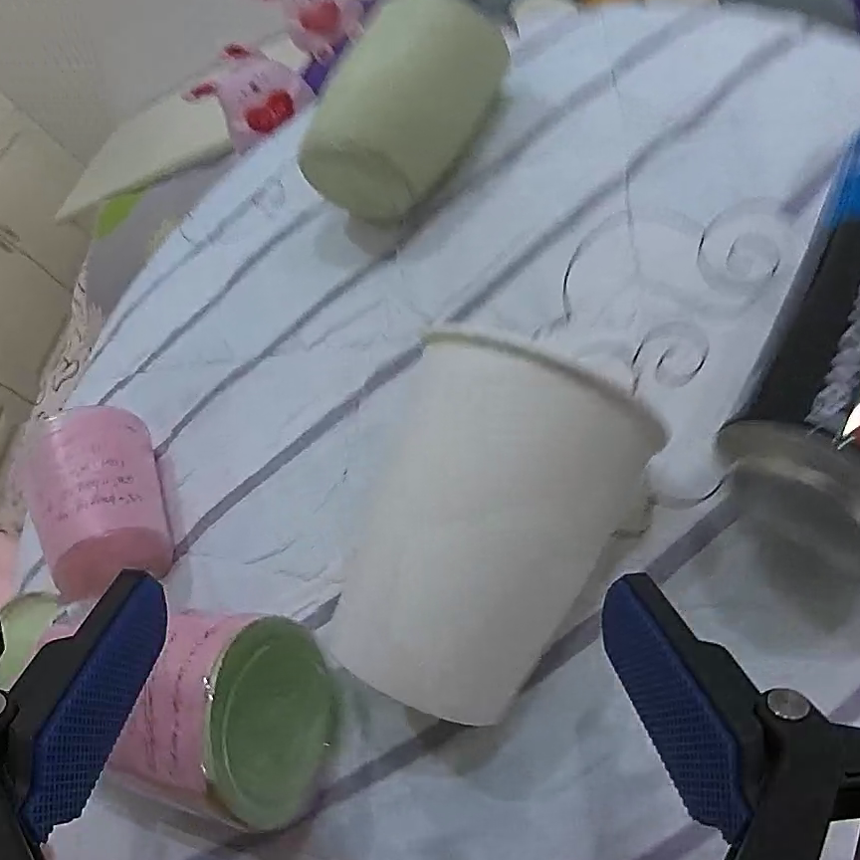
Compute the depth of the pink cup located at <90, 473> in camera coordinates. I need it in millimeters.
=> 237 mm
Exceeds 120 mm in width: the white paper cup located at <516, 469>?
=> no
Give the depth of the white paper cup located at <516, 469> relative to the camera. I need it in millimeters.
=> 133 mm
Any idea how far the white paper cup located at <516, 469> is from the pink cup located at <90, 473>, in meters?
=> 0.184 m
